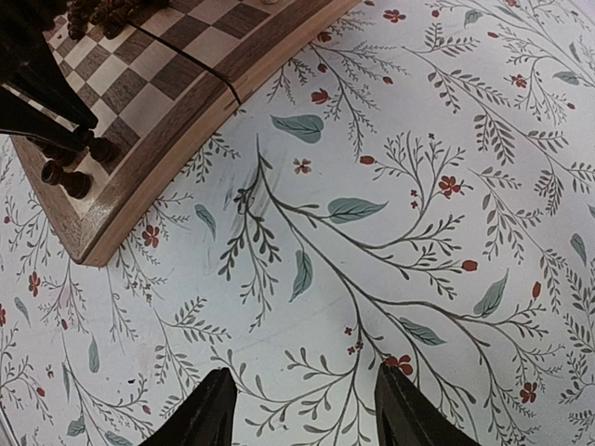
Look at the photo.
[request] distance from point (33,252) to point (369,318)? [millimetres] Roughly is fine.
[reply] 253 millimeters
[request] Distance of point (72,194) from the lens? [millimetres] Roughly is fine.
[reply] 161 millimeters
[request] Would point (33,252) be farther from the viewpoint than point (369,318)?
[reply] yes
